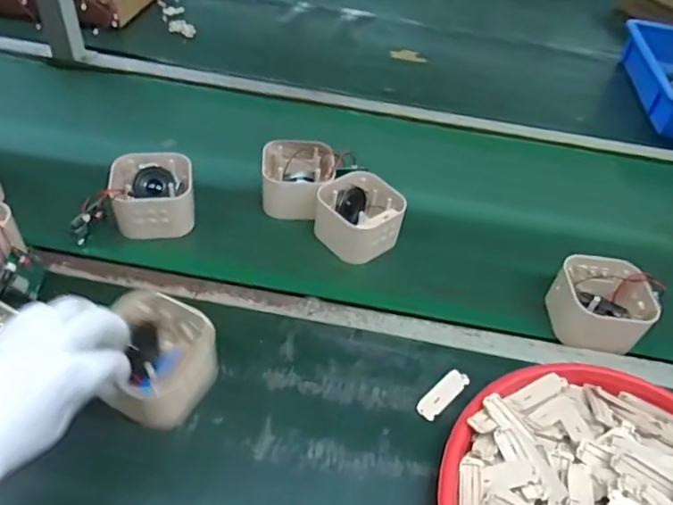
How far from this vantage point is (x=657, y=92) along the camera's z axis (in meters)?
0.878

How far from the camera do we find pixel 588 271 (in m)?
0.585

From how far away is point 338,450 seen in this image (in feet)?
1.487

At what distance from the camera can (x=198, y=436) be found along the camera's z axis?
0.451 m

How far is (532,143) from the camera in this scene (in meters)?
0.809

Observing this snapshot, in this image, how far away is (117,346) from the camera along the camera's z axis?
401mm

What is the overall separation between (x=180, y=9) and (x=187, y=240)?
0.587 meters

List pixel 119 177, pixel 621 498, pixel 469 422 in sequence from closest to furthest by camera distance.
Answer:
pixel 621 498 → pixel 469 422 → pixel 119 177

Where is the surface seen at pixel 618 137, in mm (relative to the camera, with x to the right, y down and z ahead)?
(473, -192, 886)

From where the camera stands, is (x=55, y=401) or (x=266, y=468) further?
(x=266, y=468)

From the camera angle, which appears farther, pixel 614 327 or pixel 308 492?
pixel 614 327

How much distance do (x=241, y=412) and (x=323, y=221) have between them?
0.808 feet

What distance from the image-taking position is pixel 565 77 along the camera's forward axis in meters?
1.038

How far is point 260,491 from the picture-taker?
42.5 cm

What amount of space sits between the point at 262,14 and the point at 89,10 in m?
0.319

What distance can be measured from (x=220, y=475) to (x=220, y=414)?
0.051 metres

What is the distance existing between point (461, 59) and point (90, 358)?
2.943ft

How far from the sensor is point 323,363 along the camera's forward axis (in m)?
0.509

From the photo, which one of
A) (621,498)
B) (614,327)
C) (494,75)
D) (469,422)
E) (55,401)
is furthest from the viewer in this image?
(494,75)

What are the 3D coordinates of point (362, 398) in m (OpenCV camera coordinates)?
(0.024, 0.135, 0.489)

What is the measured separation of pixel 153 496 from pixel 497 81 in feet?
2.868

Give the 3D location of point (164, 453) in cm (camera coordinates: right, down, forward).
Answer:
(-14.3, 16.8, 44.2)
